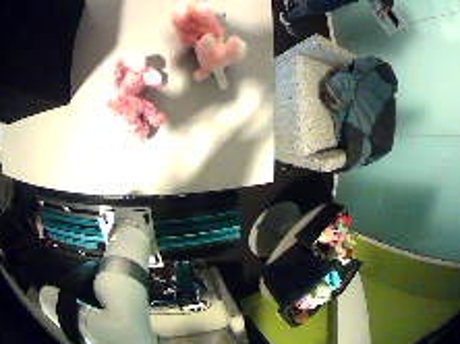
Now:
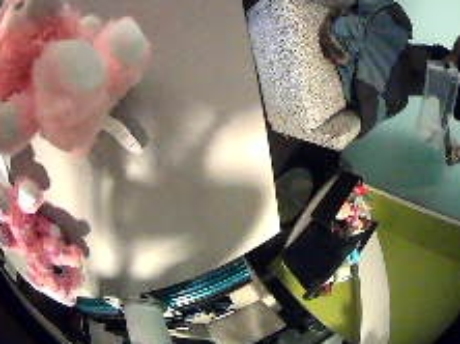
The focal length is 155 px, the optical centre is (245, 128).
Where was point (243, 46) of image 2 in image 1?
[271, 67]
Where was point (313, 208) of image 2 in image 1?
[298, 231]
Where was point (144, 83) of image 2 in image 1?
[234, 66]
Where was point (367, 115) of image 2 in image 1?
[353, 150]
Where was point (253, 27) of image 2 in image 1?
[276, 71]
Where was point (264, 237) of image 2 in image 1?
[262, 177]
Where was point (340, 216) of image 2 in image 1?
[324, 239]
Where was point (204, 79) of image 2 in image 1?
[254, 74]
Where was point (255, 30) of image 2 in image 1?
[273, 76]
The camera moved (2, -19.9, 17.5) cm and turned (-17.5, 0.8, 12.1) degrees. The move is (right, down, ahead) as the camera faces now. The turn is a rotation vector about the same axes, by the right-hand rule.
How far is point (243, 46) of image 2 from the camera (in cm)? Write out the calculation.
Same point in image 1: (271, 67)
Lens distortion: too large to triangulate
Depth by eye ≈ 16.4 cm
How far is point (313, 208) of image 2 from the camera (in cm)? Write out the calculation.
Same point in image 1: (298, 231)
Lens distortion: too large to triangulate
Depth by eye ≈ 81.6 cm
